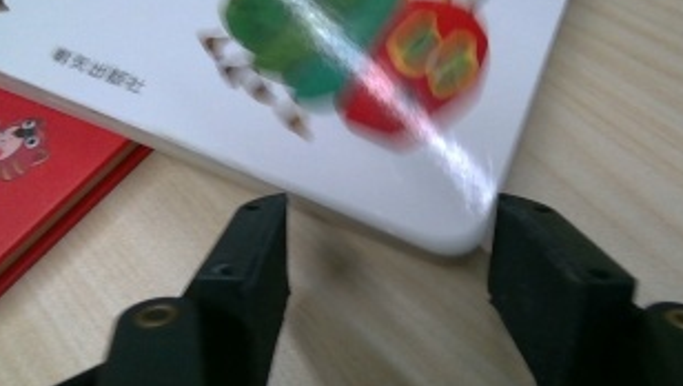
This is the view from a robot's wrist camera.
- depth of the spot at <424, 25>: 10.4 cm
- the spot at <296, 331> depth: 10.9 cm
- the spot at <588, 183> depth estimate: 11.6 cm
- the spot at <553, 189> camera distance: 11.6 cm
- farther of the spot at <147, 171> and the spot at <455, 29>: The spot at <147, 171>
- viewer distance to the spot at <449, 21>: 10.4 cm
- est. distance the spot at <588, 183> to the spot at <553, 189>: 0.9 cm
